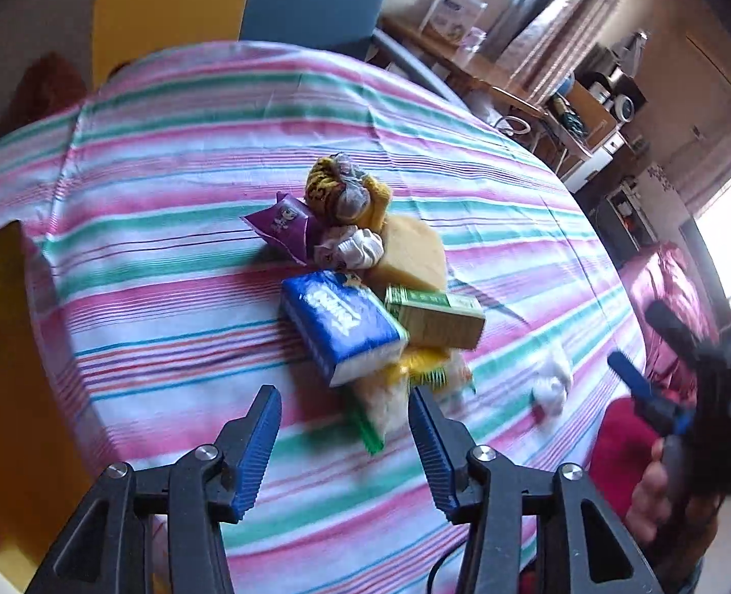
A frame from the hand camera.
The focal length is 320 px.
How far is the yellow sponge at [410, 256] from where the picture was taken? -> The depth is 9.1 inches.
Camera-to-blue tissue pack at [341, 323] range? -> I'd estimate 7.0 inches.
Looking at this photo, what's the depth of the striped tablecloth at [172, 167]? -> That's 8.7 inches.
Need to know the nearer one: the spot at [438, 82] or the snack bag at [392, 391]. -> The snack bag at [392, 391] is nearer the lens.
